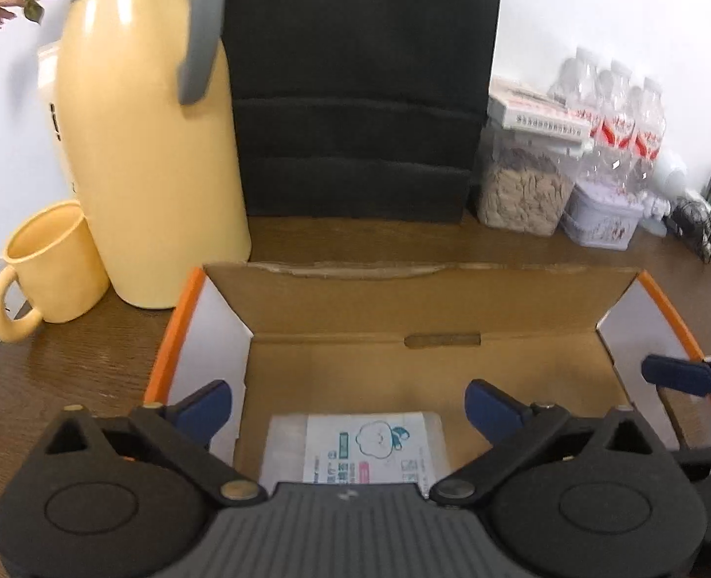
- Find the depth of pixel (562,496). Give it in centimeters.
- Approx. 5.2 cm.
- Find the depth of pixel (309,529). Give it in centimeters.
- Approx. 4.9 cm.
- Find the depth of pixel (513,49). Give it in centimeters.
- Approx. 35.4 cm.
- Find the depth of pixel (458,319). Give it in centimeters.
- Approx. 25.3 cm.
